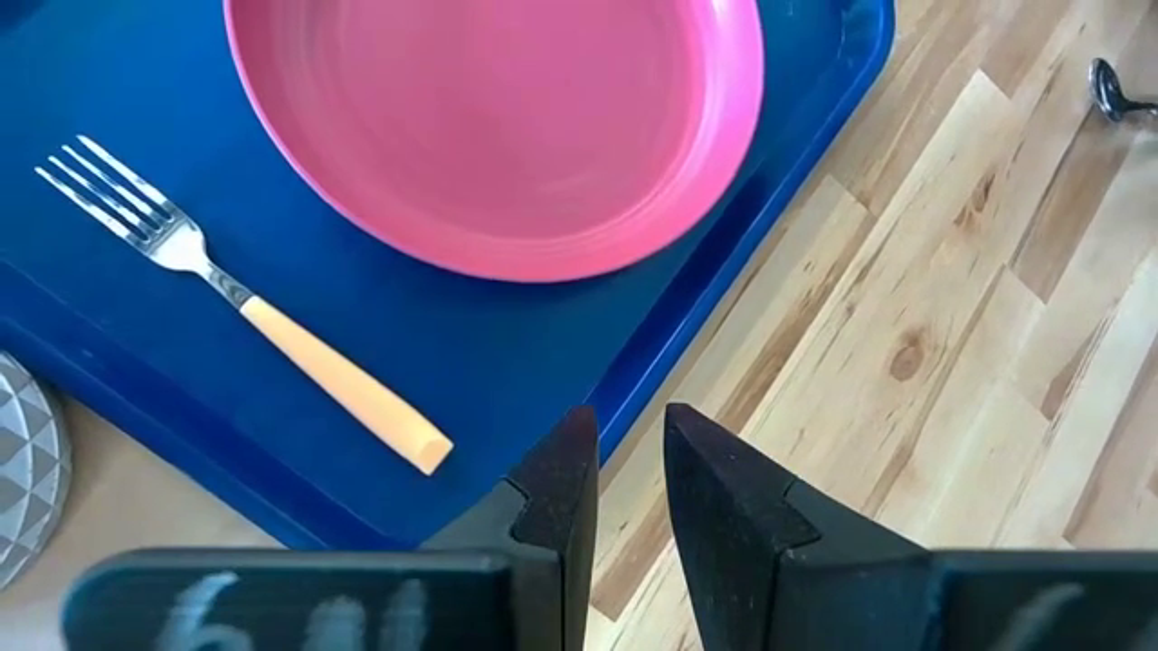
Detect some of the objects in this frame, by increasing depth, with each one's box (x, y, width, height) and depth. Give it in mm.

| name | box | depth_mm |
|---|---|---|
| blue tray | [0, 0, 894, 550] | 251 |
| pink plate | [226, 0, 538, 282] | 292 |
| black spoon | [1089, 58, 69, 65] | 408 |

